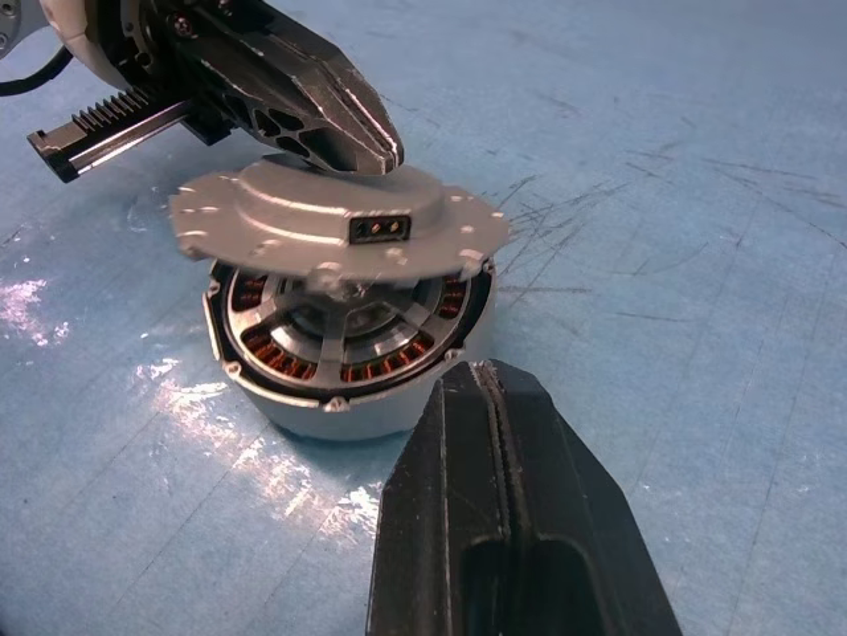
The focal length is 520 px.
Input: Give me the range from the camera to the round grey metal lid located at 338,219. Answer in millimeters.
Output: Around 126 mm
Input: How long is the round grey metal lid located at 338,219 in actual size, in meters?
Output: Around 0.082 m
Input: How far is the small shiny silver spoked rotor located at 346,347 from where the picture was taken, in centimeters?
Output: Around 15.5 cm
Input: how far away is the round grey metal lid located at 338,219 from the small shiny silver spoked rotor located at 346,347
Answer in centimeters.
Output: Around 4.4 cm
